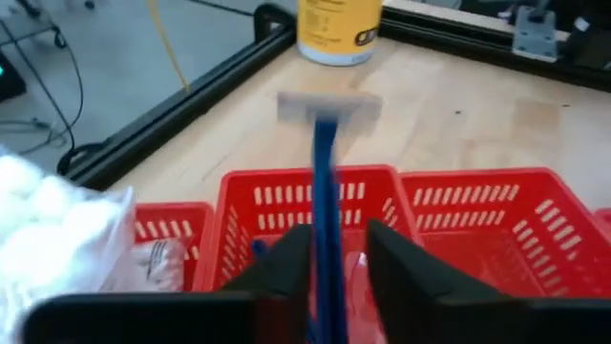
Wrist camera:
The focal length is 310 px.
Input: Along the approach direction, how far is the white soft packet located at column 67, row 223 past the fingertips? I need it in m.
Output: 0.030m
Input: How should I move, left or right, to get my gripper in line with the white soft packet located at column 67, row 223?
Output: left
